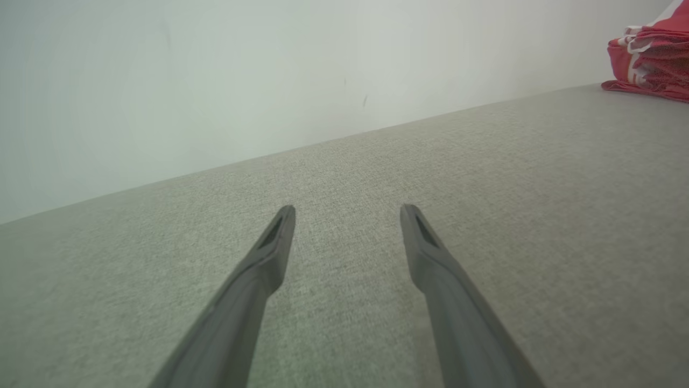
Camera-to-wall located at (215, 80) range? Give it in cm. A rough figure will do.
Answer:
39 centimetres.
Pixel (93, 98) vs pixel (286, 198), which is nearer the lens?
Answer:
Pixel (286, 198).
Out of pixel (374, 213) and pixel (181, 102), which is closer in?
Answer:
Pixel (374, 213).
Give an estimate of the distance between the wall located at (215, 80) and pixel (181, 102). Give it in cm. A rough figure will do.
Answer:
6 centimetres.
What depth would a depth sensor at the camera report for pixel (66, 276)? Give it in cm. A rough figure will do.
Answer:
15 centimetres.
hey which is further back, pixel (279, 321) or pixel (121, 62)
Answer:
Pixel (121, 62).
